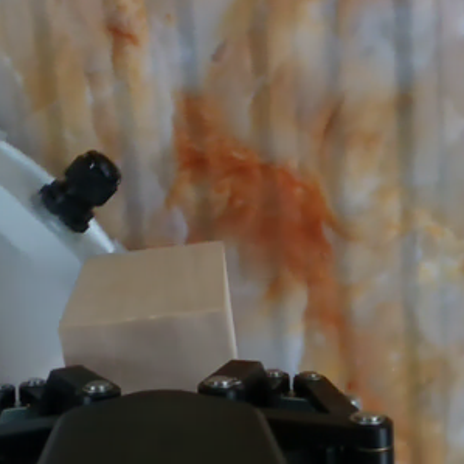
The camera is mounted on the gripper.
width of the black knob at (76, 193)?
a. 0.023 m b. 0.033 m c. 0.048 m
a
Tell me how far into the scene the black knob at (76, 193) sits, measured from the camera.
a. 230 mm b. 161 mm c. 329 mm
c
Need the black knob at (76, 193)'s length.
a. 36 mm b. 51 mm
a
